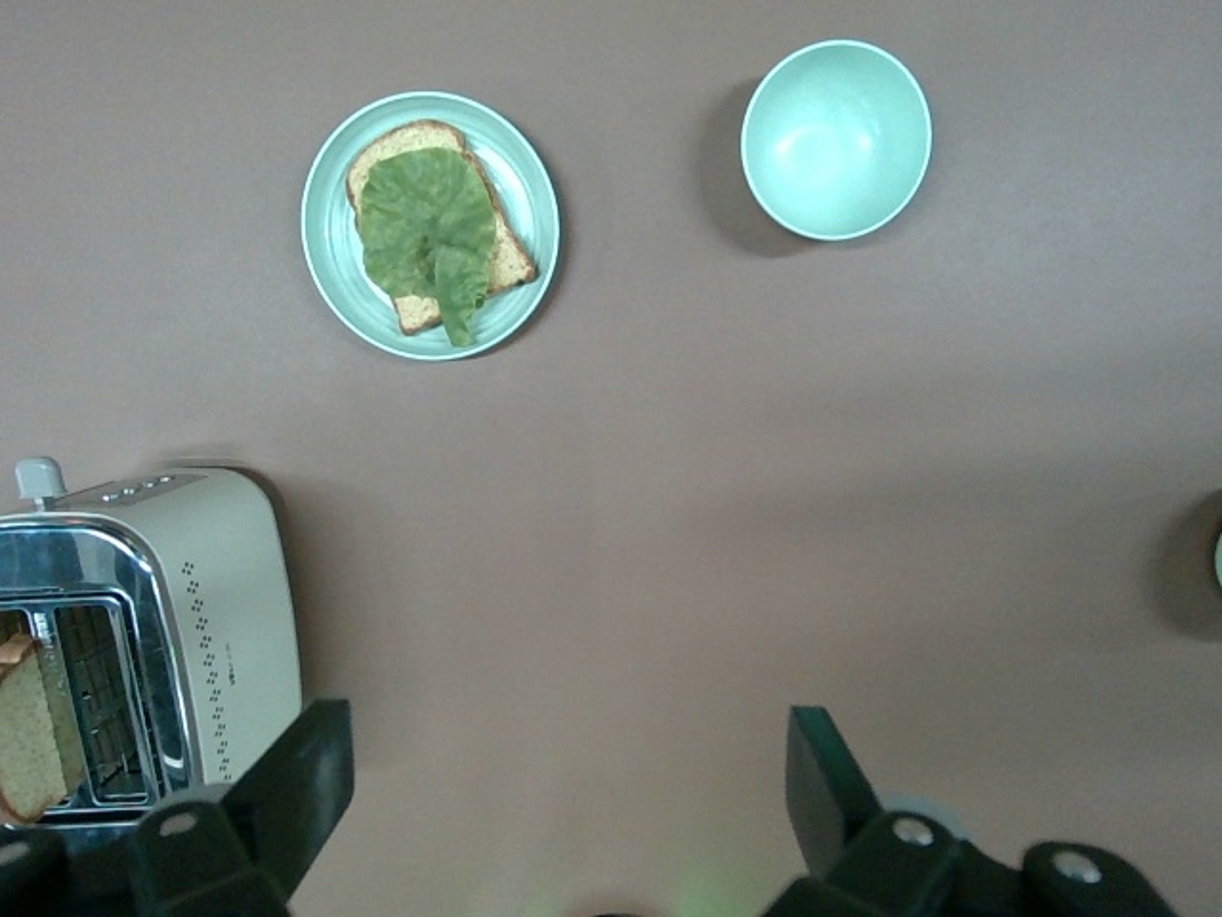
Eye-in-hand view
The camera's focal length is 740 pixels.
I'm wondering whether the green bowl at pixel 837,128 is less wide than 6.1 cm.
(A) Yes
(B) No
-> B
